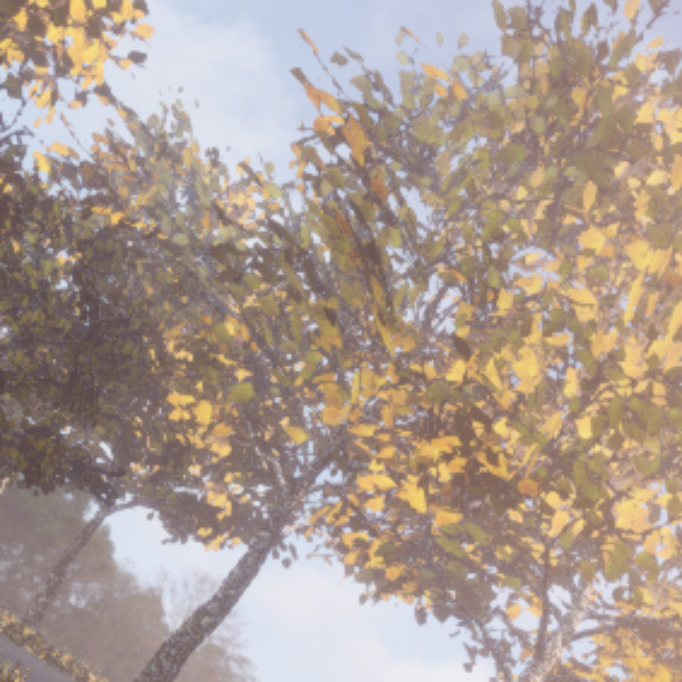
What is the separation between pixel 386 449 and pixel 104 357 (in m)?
13.2

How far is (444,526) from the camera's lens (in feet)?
102

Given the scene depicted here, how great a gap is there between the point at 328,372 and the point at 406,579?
12718 millimetres

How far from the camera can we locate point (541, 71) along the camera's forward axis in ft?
135

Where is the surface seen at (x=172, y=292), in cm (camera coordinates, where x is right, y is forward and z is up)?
(-876, 3961, 228)

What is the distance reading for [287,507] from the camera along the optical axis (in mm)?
35623

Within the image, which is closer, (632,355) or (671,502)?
(671,502)

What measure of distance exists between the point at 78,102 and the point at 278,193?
1895 centimetres

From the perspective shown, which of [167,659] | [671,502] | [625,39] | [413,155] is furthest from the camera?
[413,155]

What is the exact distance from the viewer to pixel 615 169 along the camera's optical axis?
40.5 m

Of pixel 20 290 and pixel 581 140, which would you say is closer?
pixel 20 290

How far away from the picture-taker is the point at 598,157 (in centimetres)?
3838

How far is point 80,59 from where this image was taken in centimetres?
4041

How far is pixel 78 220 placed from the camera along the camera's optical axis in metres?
33.4

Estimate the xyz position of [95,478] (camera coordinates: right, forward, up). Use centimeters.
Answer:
(-1046, 3108, -578)

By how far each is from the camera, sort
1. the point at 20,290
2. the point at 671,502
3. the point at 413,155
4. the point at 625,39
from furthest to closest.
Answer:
the point at 413,155, the point at 625,39, the point at 20,290, the point at 671,502

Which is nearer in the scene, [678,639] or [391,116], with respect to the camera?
[678,639]

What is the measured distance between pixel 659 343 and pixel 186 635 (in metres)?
21.6

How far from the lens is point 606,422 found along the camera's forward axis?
2901 cm

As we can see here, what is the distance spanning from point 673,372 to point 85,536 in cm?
3342

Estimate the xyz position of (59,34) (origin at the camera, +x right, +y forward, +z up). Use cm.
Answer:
(-1440, 4045, 1492)

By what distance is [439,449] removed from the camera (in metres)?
29.9

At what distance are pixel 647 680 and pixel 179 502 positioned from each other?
2765 centimetres
